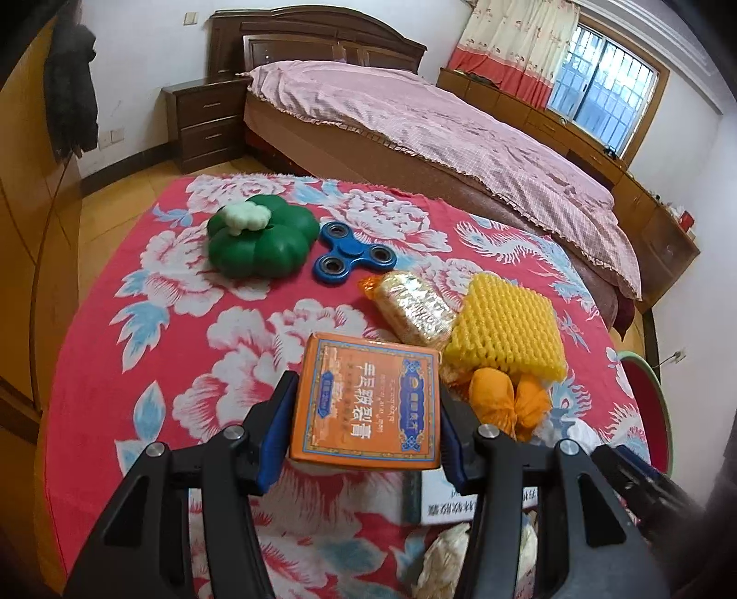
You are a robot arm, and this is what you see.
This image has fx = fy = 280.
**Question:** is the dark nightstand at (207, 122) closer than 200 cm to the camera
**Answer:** Yep

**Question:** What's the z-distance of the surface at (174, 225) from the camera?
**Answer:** 22.3 cm

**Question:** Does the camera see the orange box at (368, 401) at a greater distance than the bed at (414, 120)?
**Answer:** Nope

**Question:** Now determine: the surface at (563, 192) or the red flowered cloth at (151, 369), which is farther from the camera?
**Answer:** The surface at (563, 192)

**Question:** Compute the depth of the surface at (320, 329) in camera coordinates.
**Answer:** 18.9 cm

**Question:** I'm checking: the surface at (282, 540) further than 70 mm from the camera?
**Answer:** Yep

